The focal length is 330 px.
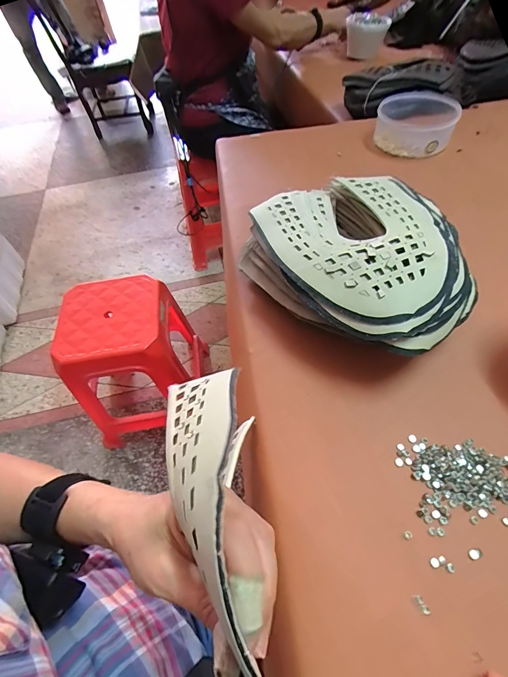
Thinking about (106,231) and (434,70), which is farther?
(106,231)

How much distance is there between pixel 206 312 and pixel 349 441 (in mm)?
1231

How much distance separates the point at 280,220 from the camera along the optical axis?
0.399m

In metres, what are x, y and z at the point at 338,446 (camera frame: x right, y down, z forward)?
(0.084, 0.109, 0.334)

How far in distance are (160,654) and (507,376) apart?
0.429 m

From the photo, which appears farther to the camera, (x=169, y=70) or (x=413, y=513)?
(x=169, y=70)

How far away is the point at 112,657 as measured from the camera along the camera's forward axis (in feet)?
0.904

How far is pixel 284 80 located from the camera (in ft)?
3.531

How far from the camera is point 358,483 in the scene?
0.312m

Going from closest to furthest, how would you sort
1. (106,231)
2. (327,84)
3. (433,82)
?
(433,82), (327,84), (106,231)

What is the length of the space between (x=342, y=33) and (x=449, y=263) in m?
1.155

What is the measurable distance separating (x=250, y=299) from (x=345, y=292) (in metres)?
0.155

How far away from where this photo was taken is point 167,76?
1043 millimetres

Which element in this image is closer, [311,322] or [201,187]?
[311,322]

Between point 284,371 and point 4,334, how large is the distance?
166.3 cm

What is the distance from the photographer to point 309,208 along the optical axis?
0.410 meters

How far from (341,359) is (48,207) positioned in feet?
7.646

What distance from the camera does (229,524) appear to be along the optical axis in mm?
169

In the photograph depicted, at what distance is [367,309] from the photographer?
0.312m

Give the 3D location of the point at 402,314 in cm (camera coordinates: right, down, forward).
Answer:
(13.5, -2.2, 30.3)

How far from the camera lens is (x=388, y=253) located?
332mm

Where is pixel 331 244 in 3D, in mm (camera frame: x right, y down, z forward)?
(84, -102, 362)

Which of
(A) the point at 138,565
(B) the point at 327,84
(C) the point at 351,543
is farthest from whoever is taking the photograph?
(B) the point at 327,84
